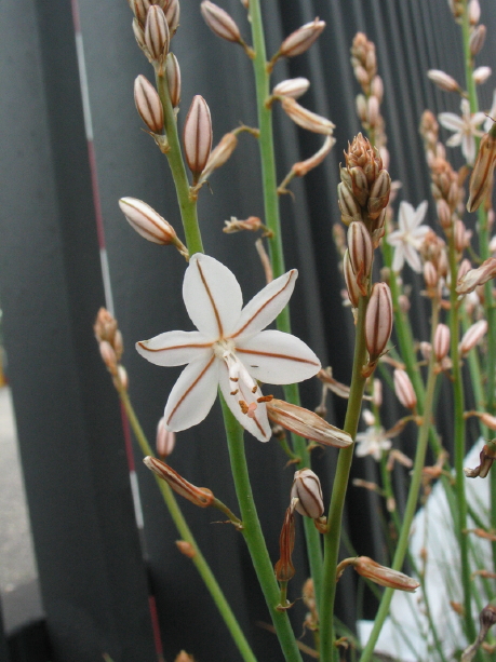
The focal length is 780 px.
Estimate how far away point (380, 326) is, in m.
0.08
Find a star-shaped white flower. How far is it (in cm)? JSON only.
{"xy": [229, 348], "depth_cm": 9.9}
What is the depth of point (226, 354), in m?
0.10
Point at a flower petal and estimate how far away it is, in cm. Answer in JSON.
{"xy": [211, 296], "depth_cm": 9.6}
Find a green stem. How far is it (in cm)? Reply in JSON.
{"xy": [256, 535], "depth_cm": 10.1}
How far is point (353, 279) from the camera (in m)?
0.09
